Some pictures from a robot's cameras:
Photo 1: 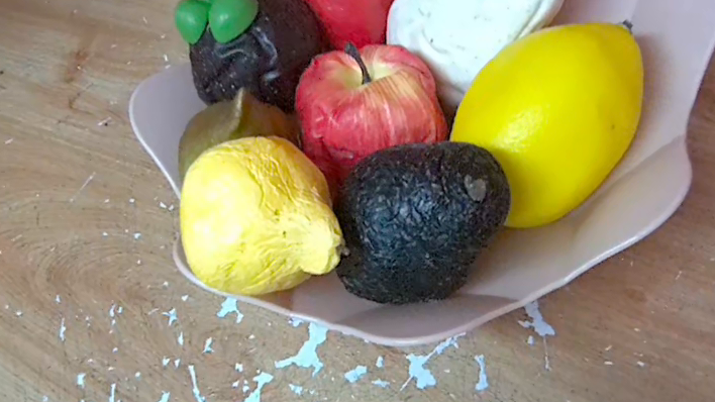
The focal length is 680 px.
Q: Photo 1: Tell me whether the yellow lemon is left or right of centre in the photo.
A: right
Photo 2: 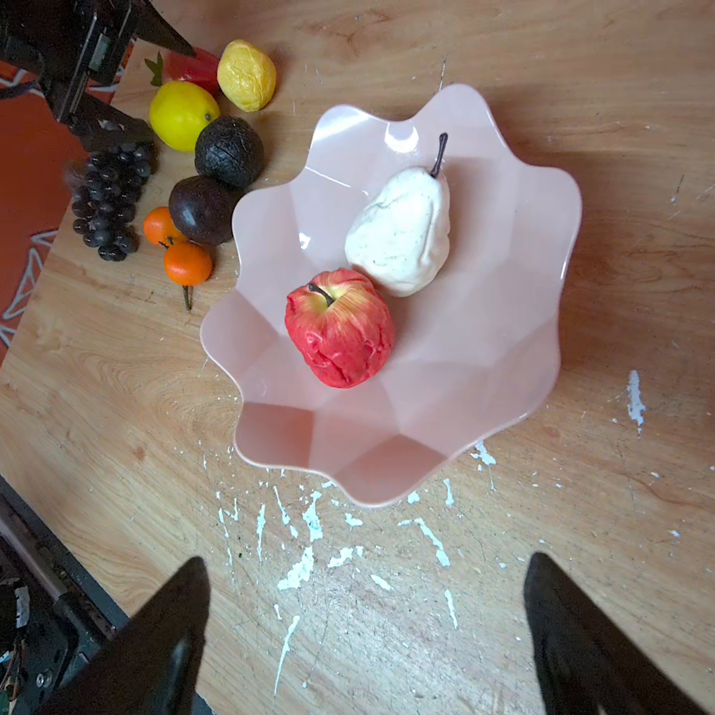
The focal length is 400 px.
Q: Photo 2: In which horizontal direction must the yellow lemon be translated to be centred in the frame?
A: right
